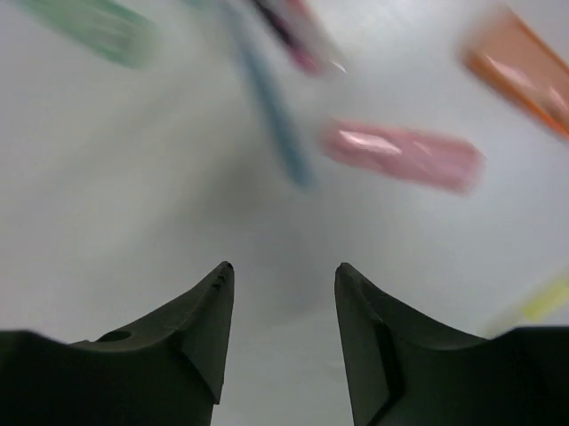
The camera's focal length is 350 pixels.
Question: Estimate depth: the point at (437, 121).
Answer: 186 mm

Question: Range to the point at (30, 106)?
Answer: 199 mm

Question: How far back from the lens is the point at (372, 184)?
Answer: 204 mm

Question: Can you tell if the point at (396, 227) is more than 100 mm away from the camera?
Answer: yes

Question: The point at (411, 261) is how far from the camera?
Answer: 222 mm

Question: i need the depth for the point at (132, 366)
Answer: 50 mm

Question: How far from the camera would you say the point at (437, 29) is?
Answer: 170 mm

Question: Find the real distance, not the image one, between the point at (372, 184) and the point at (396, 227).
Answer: 32 mm

